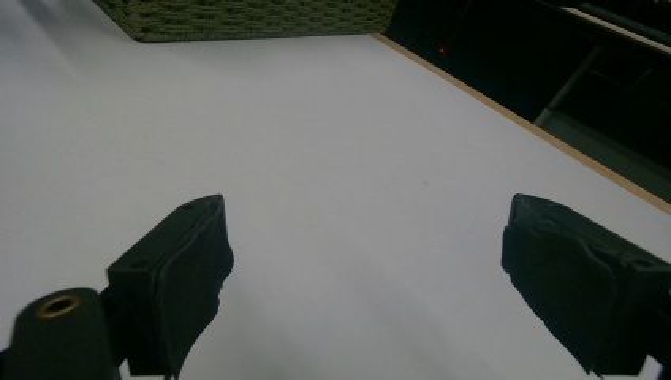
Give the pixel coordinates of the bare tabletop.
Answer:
(356, 159)

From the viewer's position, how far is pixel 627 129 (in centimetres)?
135.6

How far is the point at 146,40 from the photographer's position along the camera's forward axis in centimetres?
30.1

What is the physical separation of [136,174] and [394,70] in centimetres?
33.9

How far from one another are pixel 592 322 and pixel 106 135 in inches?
9.45

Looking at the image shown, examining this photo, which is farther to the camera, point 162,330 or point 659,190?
point 659,190

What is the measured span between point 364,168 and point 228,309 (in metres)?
0.144

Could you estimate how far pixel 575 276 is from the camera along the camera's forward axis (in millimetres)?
70

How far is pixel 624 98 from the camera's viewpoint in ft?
4.361

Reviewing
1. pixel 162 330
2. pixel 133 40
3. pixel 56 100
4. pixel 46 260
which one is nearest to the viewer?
pixel 162 330

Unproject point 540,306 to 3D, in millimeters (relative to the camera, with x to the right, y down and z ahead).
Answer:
(48, 28, 81)

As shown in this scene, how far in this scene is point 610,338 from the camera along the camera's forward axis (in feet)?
0.211

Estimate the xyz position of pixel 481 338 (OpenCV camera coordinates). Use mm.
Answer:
(76, 77, 177)

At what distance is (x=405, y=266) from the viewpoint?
0.647 feet

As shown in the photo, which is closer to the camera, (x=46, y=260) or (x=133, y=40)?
(x=46, y=260)

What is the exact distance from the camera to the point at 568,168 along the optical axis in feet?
1.187

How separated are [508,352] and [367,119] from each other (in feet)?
0.696

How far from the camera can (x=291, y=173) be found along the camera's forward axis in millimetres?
229
